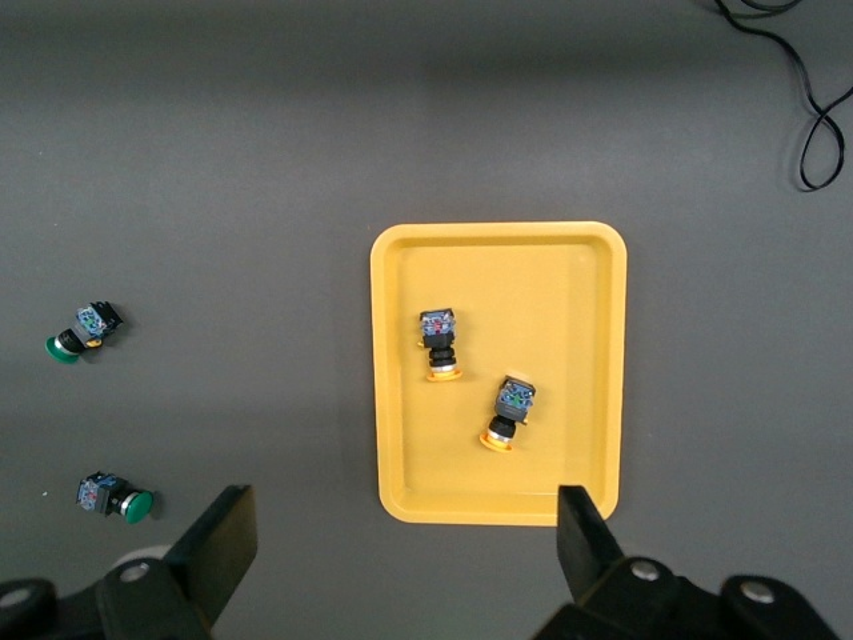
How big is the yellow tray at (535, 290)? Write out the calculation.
Physical size ~ 33.4 cm
Opposite edges: (498, 223), (498, 523)
Size in the image = 523 - 223 = 300 px
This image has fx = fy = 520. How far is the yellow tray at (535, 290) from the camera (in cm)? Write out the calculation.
Distance from the camera = focal length * physical size / size in the image = 520 * 33.4 / 300 = 57.9 cm
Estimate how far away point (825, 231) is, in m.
0.53
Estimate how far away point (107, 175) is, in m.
0.59
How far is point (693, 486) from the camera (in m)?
0.58
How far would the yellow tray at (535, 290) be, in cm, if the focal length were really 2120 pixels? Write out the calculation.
Distance from the camera = focal length * physical size / size in the image = 2120 * 33.4 / 300 = 236.0 cm
